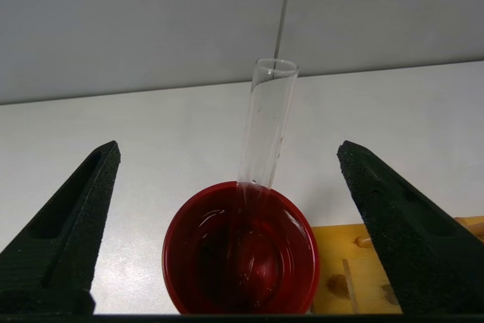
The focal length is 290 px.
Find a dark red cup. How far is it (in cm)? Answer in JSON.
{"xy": [278, 292], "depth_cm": 18.6}
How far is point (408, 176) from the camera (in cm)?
25.1
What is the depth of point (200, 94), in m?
0.31
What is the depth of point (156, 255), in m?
0.25
